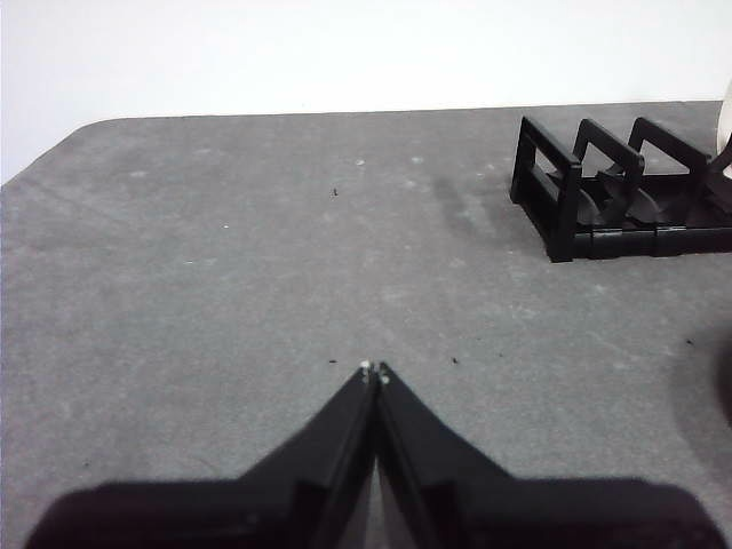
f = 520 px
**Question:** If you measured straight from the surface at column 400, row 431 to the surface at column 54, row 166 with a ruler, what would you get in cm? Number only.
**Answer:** 62.0

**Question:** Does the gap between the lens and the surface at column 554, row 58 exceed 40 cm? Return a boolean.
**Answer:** True

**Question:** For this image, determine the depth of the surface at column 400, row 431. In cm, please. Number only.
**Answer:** 9.3

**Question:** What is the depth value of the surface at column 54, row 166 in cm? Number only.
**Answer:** 57.7

